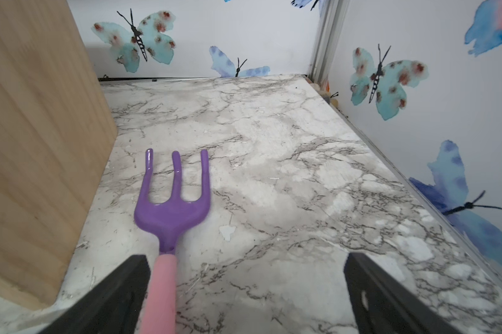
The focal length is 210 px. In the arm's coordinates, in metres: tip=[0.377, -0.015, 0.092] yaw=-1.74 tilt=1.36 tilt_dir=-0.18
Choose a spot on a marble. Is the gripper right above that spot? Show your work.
Marble: at (309, 200)
Going straight down, the gripper lands at: (241, 327)
Error right in the image: about 0.073 m
Error up in the image: about 0.104 m
Image right, in the arm's axes = (cos(yaw), sin(yaw)) = (cos(-1.74), sin(-1.74)) = (-0.168, -0.986)
Image up, in the arm's axes = (-sin(yaw), cos(yaw)) = (0.986, -0.168)
Move = error right * image right + error up * image up = 0.073 * (-0.168, -0.986) + 0.104 * (0.986, -0.168) = (0.090, -0.089) m
Goal = tip + move = (0.377, -0.015) + (0.090, -0.089) = (0.467, -0.104) m
Distance to move = sqrt(0.090^2 + (-0.089)^2) = 0.127 m
Lined up (within 0.02 m)? 0.127 >= 0.02, so no
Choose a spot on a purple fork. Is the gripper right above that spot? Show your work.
Purple fork: at (167, 219)
Going straight down, the gripper lands at: (241, 327)
Error right in the image: about -0.069 m
Error up in the image: about 0.068 m
Image right, in the arm's axes = (cos(yaw), sin(yaw)) = (cos(-1.74), sin(-1.74)) = (-0.168, -0.986)
Image up, in the arm's axes = (-sin(yaw), cos(yaw)) = (0.986, -0.168)
Move = error right * image right + error up * image up = -0.069 * (-0.168, -0.986) + 0.068 * (0.986, -0.168) = (0.079, 0.057) m
Goal = tip + move = (0.377, -0.015) + (0.079, 0.057) = (0.456, 0.042) m
Distance to move = sqrt(0.079^2 + 0.057^2) = 0.097 m
Lined up (within 0.02 m)? 0.097 >= 0.02, so no
